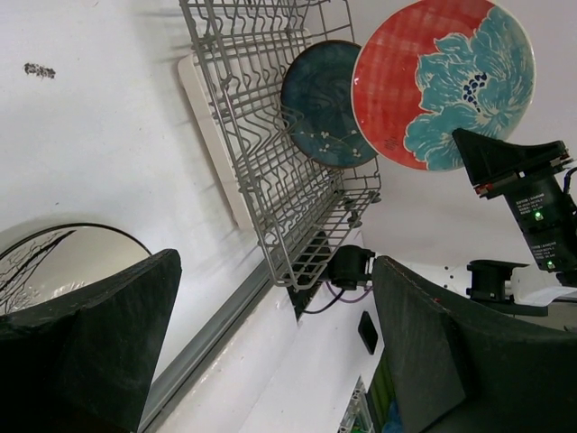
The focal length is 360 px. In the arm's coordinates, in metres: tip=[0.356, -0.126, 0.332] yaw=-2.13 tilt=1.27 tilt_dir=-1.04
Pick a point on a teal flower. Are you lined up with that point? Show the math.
Teal flower: pixel (475, 83)
Where the gripper would land if lowered straight down: (3, 258)
Gap right in the picture ≈ 0.348 m
Gap up in the picture ≈ 0.222 m
Picture right, in the arm's axes = (cos(yaw), sin(yaw)) = (cos(-2.13), sin(-2.13)) = (-0.531, -0.848)
Picture up, in the arm's axes = (-sin(yaw), cos(yaw)) = (0.848, -0.531)
Move = gap right × picture right + gap up × picture up = 0.348 × (-0.531, -0.848) + 0.222 × (0.848, -0.531) = (0.003, -0.413) m
Target = tip + move = (0.356, -0.126) + (0.003, -0.413) = (0.359, -0.539) m
Distance to move = √(0.003² + (-0.413)²) = 0.413 m
Lined up (within 0.02 m)? 0.413 ≥ 0.02, so no
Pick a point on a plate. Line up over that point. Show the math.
Plate: pixel (447, 65)
Where the gripper would land if lowered straight down: (3, 258)
Gap right in the picture ≈ 0.328 m
Gap up in the picture ≈ 0.245 m
Picture right, in the arm's axes = (cos(yaw), sin(yaw)) = (cos(-2.13), sin(-2.13)) = (-0.531, -0.848)
Picture up, in the arm's axes = (-sin(yaw), cos(yaw)) = (0.848, -0.531)
Move = gap right × picture right + gap up × picture up = 0.328 × (-0.531, -0.848) + 0.245 × (0.848, -0.531) = (0.034, -0.408) m
Target = tip + move = (0.356, -0.126) + (0.034, -0.408) = (0.390, -0.534) m
Distance to move = √(0.034² + (-0.408)²) = 0.409 m
Lined up to begin with (within 0.02 m)? 0.409 ≥ 0.02, so no
